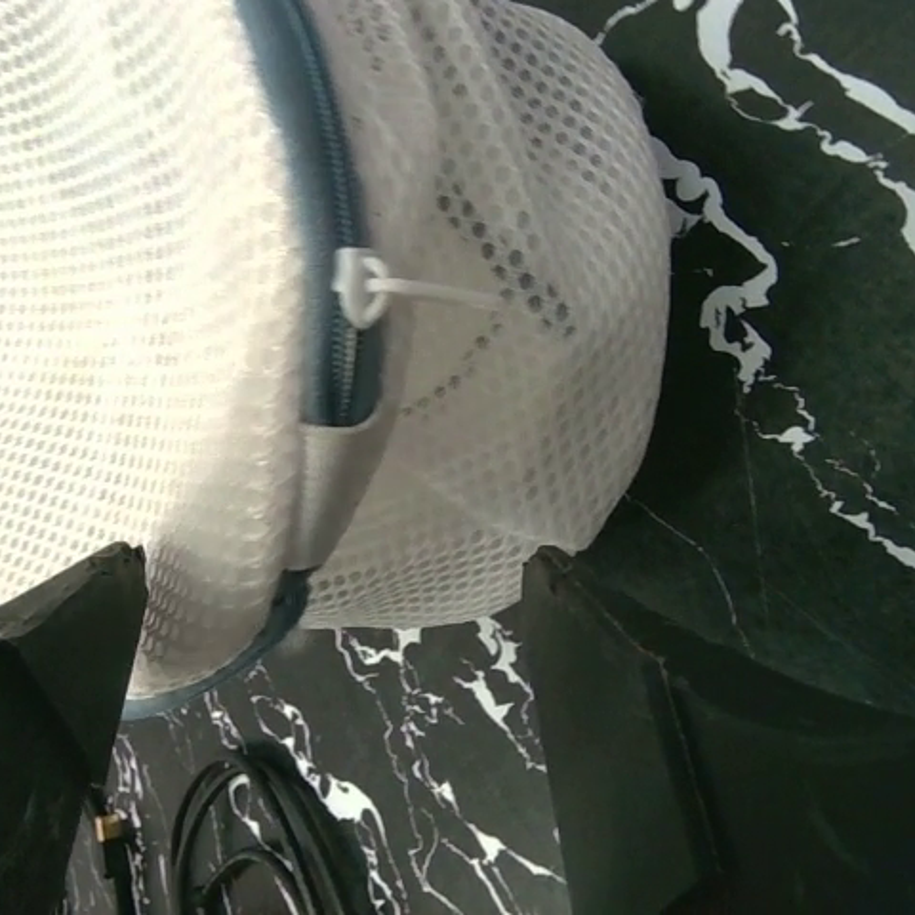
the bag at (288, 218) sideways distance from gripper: Left: 3 mm
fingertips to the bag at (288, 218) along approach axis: 12 mm
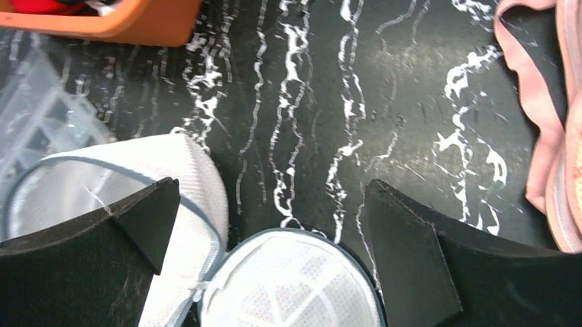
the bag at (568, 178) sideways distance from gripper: Right: 189 mm
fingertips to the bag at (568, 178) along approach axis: 35 mm
